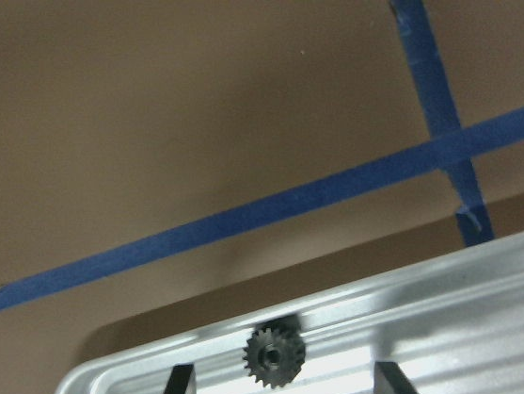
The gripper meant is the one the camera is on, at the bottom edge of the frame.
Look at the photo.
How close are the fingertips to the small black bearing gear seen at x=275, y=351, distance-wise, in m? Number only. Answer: 0.014
